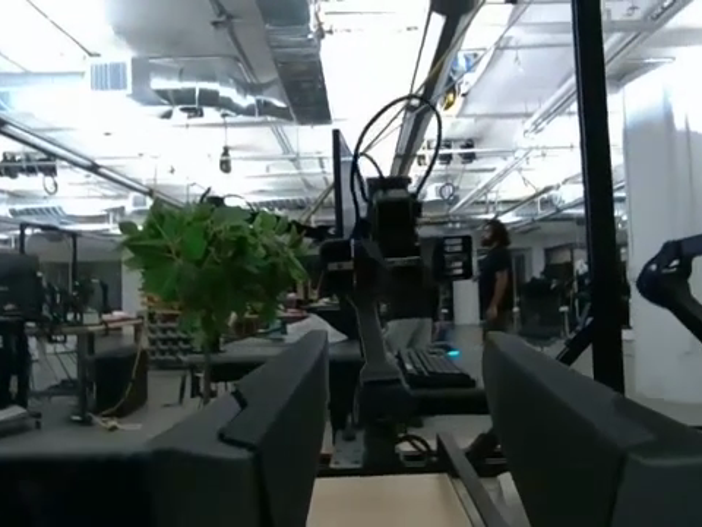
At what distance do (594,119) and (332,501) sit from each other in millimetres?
614

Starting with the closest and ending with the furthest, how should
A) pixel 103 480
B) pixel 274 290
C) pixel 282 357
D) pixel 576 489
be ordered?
pixel 103 480 < pixel 576 489 < pixel 282 357 < pixel 274 290

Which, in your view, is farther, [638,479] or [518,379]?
[518,379]

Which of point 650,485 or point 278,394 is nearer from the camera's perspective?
point 650,485

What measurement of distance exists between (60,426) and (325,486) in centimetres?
334.6

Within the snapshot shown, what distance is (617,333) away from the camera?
722 millimetres

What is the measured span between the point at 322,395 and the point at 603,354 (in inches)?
29.78

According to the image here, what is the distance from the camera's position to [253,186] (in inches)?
183.47

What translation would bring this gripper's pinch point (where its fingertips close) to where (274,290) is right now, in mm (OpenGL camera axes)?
(-120, -18, -555)

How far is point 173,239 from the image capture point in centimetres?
55.3

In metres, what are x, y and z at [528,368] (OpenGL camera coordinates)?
(0.032, -0.019, -0.083)

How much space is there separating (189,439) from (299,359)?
31 millimetres

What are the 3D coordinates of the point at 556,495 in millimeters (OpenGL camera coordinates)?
(32, -37, -73)

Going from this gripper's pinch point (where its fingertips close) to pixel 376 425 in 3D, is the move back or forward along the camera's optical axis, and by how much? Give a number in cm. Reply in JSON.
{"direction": "forward", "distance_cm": 62.1}

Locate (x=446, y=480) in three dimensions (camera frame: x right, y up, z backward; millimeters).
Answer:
(74, -168, -362)

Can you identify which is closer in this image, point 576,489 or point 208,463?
point 208,463

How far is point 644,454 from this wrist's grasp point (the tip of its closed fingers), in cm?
5.8

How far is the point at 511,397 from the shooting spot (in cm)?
8.8

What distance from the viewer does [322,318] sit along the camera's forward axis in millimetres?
1115

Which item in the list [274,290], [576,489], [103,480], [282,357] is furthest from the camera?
[274,290]

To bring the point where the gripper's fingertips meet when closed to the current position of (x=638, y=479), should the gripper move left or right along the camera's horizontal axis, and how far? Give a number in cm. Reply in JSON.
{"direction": "right", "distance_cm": 2.1}

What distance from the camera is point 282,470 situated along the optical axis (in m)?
0.068

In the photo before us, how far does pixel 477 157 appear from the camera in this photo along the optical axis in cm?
444.7

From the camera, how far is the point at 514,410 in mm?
87

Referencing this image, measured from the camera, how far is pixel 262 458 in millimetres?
59

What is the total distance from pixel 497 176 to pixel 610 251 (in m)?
3.965

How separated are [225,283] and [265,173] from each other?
418.6cm
